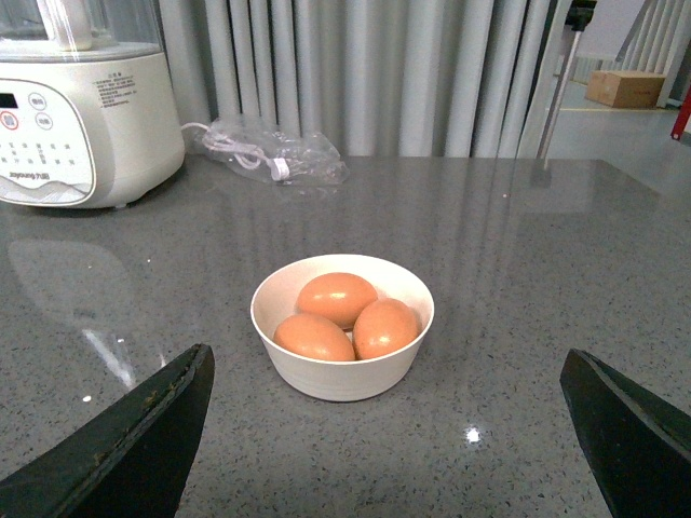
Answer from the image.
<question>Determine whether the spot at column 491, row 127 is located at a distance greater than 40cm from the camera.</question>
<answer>Yes</answer>
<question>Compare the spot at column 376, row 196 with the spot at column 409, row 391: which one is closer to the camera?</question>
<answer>spot at column 409, row 391</answer>
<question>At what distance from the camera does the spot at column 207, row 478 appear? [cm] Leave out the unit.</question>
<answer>22.4</answer>
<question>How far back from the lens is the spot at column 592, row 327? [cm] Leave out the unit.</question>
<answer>33.3</answer>
